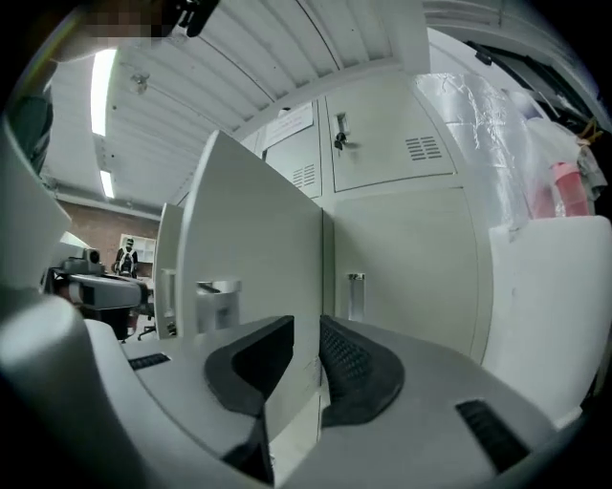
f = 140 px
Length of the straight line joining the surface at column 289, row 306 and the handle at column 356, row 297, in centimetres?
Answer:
Estimated: 12.7 centimetres.
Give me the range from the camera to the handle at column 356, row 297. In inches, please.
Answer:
Close to 9.7 inches.
